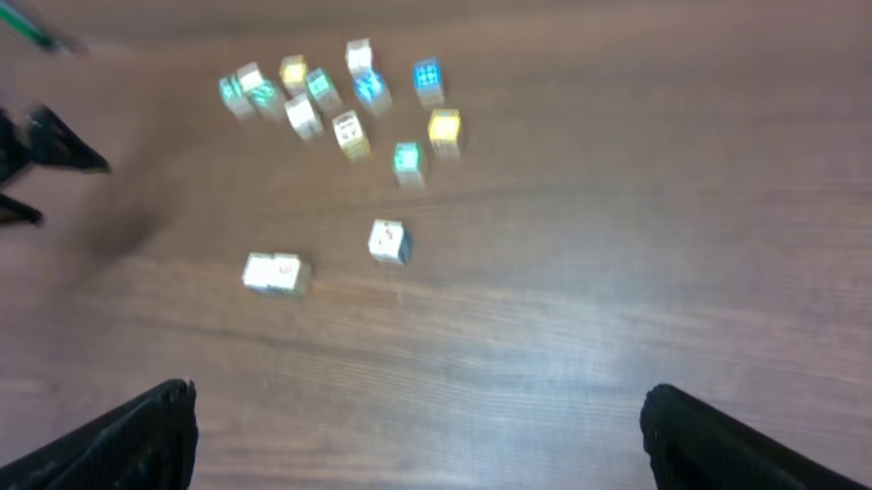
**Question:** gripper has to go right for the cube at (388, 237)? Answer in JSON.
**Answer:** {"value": false}

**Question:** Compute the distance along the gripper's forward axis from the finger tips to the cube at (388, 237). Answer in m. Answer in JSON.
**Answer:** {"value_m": 0.331}

